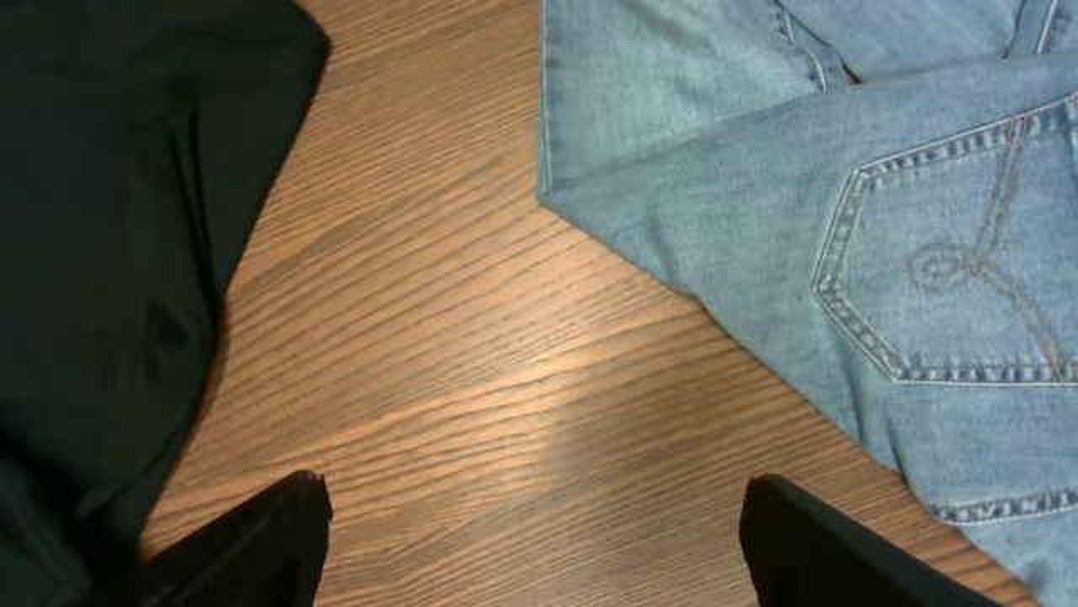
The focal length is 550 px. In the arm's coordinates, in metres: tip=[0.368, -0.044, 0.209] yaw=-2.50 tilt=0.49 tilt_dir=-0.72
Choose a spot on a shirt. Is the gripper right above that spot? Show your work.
Shirt: pixel (101, 203)
Where the gripper would land: (577, 383)
Error right in the picture ~ -0.315 m
Error up in the picture ~ 0.111 m
Picture right, in the arm's axes = (cos(yaw), sin(yaw)) = (cos(-2.50), sin(-2.50)) = (-0.801, -0.598)
Picture up, in the arm's axes = (-sin(yaw), cos(yaw)) = (0.598, -0.801)
Move = error right * picture right + error up * picture up = -0.315 * (-0.801, -0.598) + 0.111 * (0.598, -0.801) = (0.319, 0.099) m
Target = tip + move = (0.368, -0.044) + (0.319, 0.099) = (0.687, 0.055) m
Length of the move = sqrt(0.319**2 + 0.099**2) = 0.334 m
Lined up (within 0.02 m)? 0.334 >= 0.02, so no
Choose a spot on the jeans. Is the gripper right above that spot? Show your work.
Jeans: pixel (843, 169)
Where the gripper would land: (577, 383)
Error right in the picture ~ 0.136 m
Error up in the picture ~ 0.113 m
Picture right, in the arm's axes = (cos(yaw), sin(yaw)) = (cos(-2.50), sin(-2.50)) = (-0.801, -0.598)
Picture up, in the arm's axes = (-sin(yaw), cos(yaw)) = (0.598, -0.801)
Move = error right * picture right + error up * picture up = 0.136 * (-0.801, -0.598) + 0.113 * (0.598, -0.801) = (-0.041, -0.172) m
Target = tip + move = (0.368, -0.044) + (-0.041, -0.172) = (0.327, -0.216) m
Length of the move = sqrt((-0.041)**2 + (-0.172)**2) = 0.177 m
Lined up (within 0.02 m)? 0.177 >= 0.02, so no
